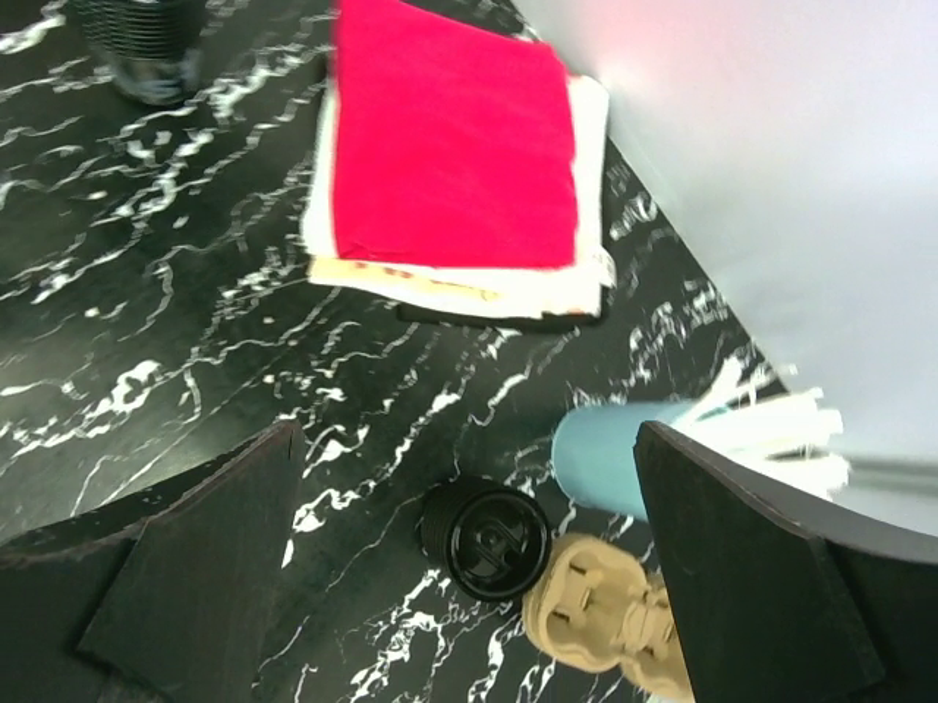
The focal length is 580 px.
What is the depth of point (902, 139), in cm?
44.5
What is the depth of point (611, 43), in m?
0.558
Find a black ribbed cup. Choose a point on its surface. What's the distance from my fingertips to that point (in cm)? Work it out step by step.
Where the fingertips would meet: pixel (467, 432), depth ≈ 14.9 cm
Black ribbed cup: pixel (484, 530), depth ≈ 46.3 cm
Forward = object depth - fingertip depth = 46.3 - 14.9 = 31.4 cm
Right of the fingertips ≈ 1.0 cm
Down from the fingertips ≈ 12.0 cm
Distance = sqrt(forward^2 + right^2 + down^2) = sqrt(31.4^2 + 1.0^2 + 12.0^2) = 33.6 cm
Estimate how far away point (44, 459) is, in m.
0.409
